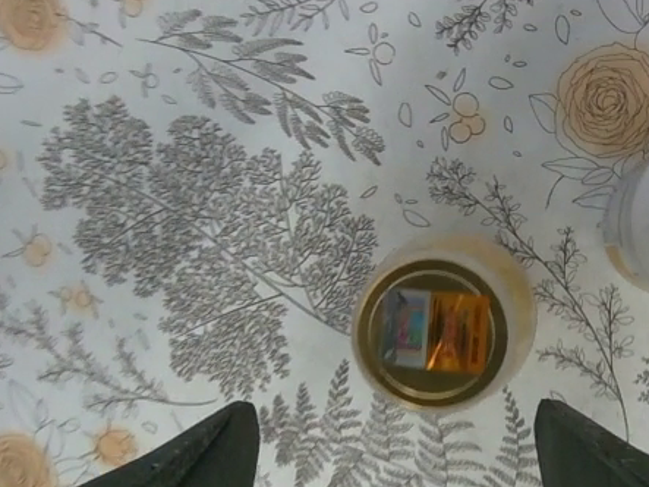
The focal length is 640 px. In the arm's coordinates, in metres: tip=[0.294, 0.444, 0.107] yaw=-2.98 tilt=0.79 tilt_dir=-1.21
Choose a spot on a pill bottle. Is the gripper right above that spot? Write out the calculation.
Pill bottle: pixel (454, 267)
Going straight down, the gripper lands at: (399, 410)
Gap right in the image ≈ 0.014 m
Gap up in the image ≈ 0.034 m
Image right, in the arm's axes = (cos(yaw), sin(yaw)) = (cos(-2.98), sin(-2.98)) = (-0.987, -0.161)
Image up, in the arm's axes = (-sin(yaw), cos(yaw)) = (0.161, -0.987)
Move = gap right × image right + gap up × image up = 0.014 × (-0.987, -0.161) + 0.034 × (0.161, -0.987) = (-0.008, -0.036) m
New position = tip + move = (0.294, 0.444) + (-0.008, -0.036) = (0.286, 0.408) m
Length of the move = √((-0.008)² + (-0.036)²) = 0.037 m
Lined up (within 0.02 m)? 0.037 ≥ 0.02, so no
